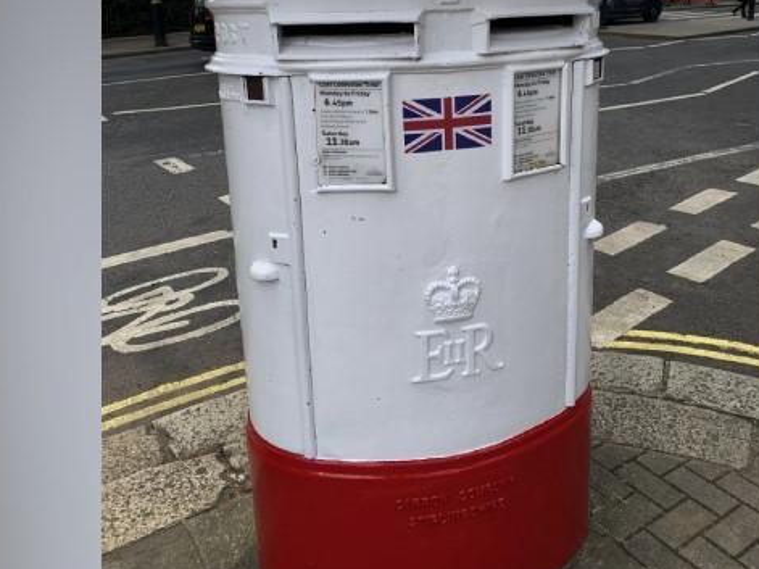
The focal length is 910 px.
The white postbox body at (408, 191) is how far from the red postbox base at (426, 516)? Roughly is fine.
~78 centimeters

